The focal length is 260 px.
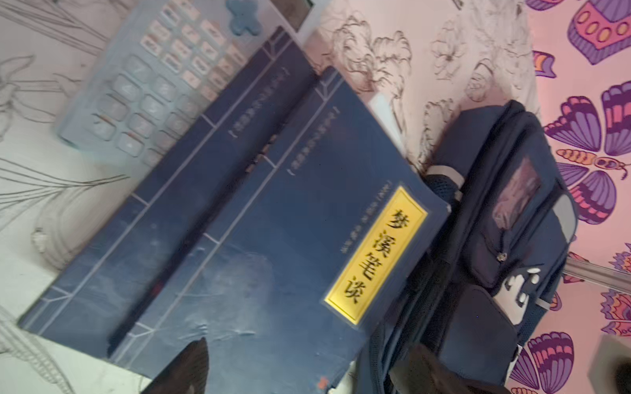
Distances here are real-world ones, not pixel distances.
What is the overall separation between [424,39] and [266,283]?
254mm

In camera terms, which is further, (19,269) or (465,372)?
(465,372)

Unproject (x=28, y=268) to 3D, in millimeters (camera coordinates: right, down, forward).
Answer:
(-144, 34, 128)

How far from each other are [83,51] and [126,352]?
136mm

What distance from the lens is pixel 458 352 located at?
270mm

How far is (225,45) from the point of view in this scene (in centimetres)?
14.9

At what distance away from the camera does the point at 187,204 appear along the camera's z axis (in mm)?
136

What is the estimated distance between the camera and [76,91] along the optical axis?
127mm

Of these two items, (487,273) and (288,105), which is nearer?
(288,105)

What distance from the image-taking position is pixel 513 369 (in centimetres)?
69.7

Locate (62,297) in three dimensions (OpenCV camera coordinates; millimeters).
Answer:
(-113, 42, 113)

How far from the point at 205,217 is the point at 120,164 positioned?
0.153 ft

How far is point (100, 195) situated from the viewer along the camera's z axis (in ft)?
0.458

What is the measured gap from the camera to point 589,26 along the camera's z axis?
0.364 m

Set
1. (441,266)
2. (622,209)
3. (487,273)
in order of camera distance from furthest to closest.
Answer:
(622,209)
(487,273)
(441,266)

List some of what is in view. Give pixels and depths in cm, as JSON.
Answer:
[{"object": "calculator", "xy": [155, 86], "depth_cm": 13.2}]

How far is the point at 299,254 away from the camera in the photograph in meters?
0.163

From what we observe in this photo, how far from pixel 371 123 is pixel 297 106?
51mm
